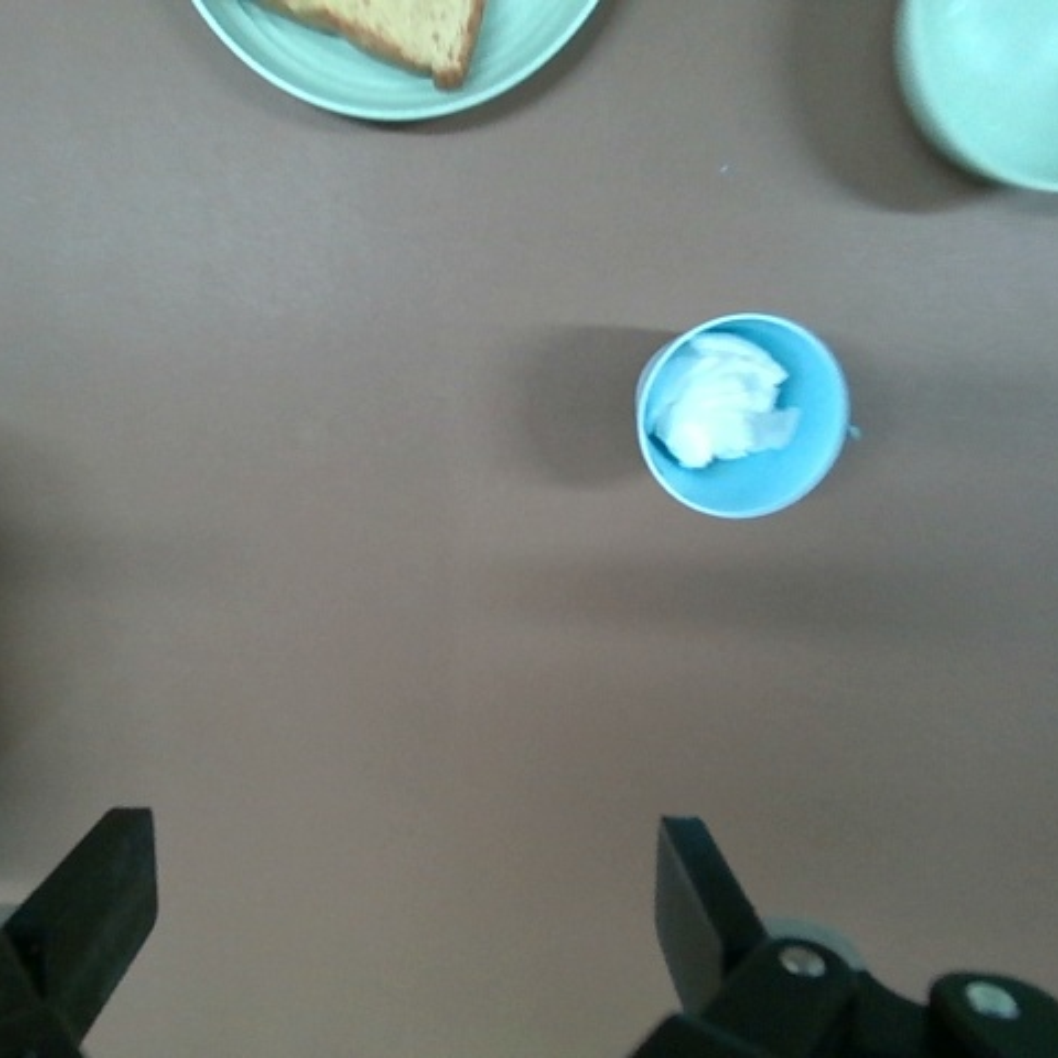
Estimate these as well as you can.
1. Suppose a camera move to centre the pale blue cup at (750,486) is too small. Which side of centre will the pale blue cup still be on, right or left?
Right.
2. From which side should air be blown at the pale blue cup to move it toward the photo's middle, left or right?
Right.
